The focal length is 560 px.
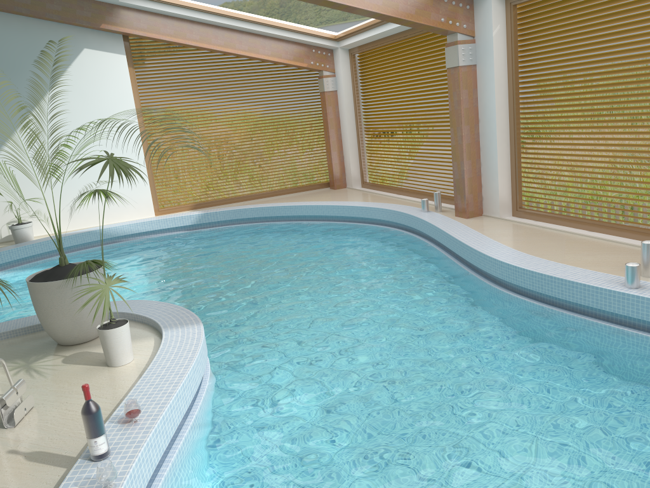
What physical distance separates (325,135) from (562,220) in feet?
21.9

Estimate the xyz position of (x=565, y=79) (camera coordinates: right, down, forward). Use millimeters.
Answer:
(3090, -2113, 7220)

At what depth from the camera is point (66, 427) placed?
144 inches

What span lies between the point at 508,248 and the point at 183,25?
26.5ft

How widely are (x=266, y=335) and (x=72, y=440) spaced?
225cm

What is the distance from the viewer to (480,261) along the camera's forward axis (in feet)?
20.9

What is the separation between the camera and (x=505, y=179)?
808 centimetres

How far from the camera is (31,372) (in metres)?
4.59

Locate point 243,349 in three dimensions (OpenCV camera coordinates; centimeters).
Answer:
(-76, 98, 523)

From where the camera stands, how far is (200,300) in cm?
682

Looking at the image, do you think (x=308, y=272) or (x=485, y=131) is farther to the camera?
(x=485, y=131)

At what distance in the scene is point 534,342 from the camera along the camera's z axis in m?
4.71

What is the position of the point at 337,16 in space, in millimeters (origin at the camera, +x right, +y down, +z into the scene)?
(375, -6891, 17047)

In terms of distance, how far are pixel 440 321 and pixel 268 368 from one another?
172 cm

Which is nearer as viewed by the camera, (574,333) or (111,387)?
(111,387)

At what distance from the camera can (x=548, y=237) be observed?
6.87 meters

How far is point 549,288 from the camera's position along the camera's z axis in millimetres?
5327

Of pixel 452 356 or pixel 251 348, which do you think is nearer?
pixel 452 356

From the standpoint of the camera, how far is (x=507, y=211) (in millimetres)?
8200

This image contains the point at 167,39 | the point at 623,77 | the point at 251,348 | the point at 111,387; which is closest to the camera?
the point at 111,387

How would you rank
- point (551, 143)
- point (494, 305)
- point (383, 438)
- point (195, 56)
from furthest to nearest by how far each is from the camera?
1. point (195, 56)
2. point (551, 143)
3. point (494, 305)
4. point (383, 438)

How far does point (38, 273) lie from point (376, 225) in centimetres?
589

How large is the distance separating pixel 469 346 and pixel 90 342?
11.1 ft
